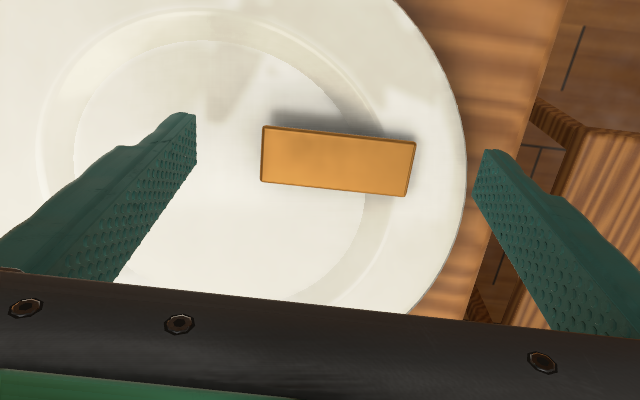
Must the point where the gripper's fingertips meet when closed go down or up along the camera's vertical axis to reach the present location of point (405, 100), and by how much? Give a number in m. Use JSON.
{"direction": "up", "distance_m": 0.027}

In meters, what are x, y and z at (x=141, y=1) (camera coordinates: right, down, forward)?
(-0.078, -0.087, 0.198)

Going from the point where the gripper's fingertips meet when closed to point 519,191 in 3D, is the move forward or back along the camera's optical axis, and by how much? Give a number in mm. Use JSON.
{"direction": "back", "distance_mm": 42}

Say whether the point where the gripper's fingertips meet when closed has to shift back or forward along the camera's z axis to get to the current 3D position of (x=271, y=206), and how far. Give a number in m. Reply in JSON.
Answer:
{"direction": "forward", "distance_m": 0.044}

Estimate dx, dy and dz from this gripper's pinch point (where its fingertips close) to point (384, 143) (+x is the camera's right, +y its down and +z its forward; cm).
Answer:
(2.3, -0.7, 0.9)

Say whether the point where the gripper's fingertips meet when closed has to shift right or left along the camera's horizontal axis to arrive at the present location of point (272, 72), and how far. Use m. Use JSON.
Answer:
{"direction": "left", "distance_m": 0.031}

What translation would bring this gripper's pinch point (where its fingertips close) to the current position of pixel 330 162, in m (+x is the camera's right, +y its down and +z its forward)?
(-0.003, 0.002, 0.015)

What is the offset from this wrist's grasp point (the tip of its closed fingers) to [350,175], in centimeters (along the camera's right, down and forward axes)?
(0.7, 0.8, 1.8)

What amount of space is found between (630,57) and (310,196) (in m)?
0.989

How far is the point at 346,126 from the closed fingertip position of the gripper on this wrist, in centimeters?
2.8

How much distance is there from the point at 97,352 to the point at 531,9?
0.723ft

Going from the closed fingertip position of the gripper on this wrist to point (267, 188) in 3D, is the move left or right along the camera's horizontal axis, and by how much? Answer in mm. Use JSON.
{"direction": "left", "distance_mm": 37}

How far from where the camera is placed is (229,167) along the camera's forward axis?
24.1 cm

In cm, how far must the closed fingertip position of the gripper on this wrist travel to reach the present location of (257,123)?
5.0

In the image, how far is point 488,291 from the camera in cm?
121.6

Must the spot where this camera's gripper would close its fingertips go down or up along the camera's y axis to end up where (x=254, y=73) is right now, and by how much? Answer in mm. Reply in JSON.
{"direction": "up", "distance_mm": 41}

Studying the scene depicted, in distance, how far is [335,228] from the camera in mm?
256

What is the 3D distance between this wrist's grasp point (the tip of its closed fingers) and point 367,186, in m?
0.029

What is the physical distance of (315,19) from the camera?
0.652 feet

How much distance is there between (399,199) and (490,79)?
0.074m
